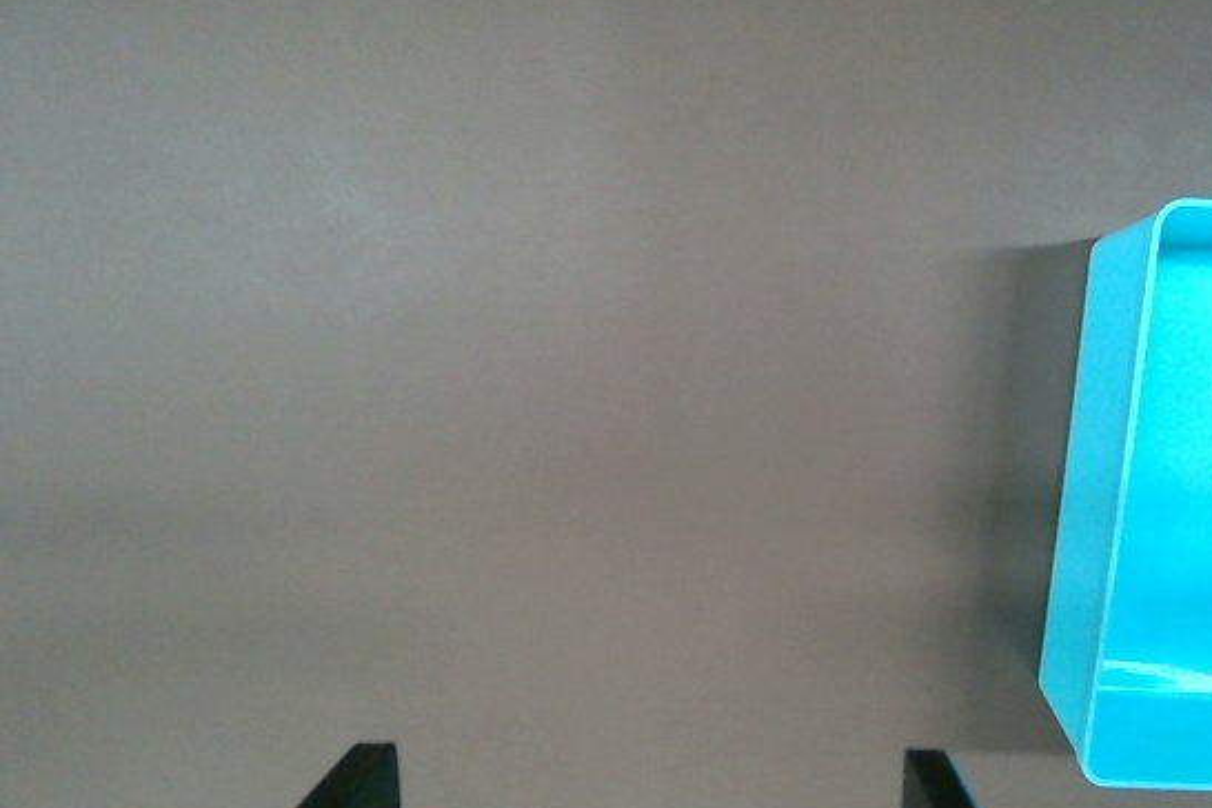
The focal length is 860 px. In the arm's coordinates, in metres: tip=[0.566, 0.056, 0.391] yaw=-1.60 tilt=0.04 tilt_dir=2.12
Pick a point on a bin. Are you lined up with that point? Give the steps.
Bin: pixel (1111, 584)
Spot straight below the gripper: (712, 463)
Error right in the picture ~ 0.208 m
Error up in the picture ~ -0.047 m
Picture right, in the arm's axes = (cos(yaw), sin(yaw)) = (cos(-1.60), sin(-1.60)) = (-0.029, -1.000)
Picture up, in the arm's axes = (-sin(yaw), cos(yaw)) = (1.000, -0.029)
Move = error right * picture right + error up * picture up = 0.208 * (-0.029, -1.000) + (-0.047) * (1.000, -0.029) = (-0.053, -0.207) m
Goal = tip + move = (0.566, 0.056) + (-0.053, -0.207) = (0.513, -0.151) m
Length of the move = sqrt((-0.053)**2 + (-0.207)**2) = 0.214 m
Lined up (within 0.02 m)? 0.214 >= 0.02, so no
